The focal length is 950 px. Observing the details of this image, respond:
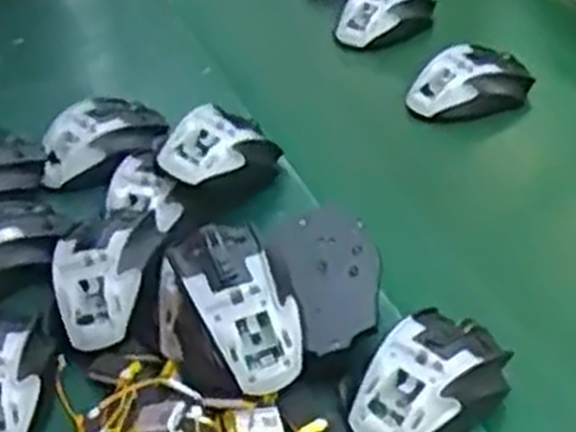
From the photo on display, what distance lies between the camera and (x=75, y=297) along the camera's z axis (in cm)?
61.6

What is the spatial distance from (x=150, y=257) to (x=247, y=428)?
14.6 centimetres

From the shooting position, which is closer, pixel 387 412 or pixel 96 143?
pixel 387 412

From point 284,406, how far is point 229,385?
36mm

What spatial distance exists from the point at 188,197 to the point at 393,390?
238mm

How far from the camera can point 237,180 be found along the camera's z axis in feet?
2.334

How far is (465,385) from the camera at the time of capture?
54.7 cm

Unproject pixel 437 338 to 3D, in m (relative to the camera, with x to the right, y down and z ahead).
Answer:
(0.088, 0.073, 0.558)

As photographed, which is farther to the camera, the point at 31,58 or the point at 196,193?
the point at 31,58

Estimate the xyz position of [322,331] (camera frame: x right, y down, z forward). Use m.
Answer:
(0.021, 0.070, 0.575)

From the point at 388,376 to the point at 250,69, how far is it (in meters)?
0.609

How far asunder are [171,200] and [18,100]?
0.351 m

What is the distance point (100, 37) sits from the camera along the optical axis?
101.7cm

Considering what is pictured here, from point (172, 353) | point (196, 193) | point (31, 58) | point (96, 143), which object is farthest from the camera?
point (31, 58)

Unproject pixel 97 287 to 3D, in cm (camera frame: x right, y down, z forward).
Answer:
(-12.5, 4.7, 61.8)

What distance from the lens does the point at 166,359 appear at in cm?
59.2

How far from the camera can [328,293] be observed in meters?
0.594

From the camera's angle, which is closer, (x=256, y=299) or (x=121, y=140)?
(x=256, y=299)

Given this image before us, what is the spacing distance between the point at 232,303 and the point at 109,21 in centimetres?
60.3

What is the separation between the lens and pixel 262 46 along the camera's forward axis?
1083 mm

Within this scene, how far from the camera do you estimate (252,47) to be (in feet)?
3.597

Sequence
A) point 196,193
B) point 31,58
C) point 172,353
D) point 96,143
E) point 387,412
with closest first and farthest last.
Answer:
point 387,412 → point 172,353 → point 196,193 → point 96,143 → point 31,58

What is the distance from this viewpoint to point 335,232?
619 millimetres
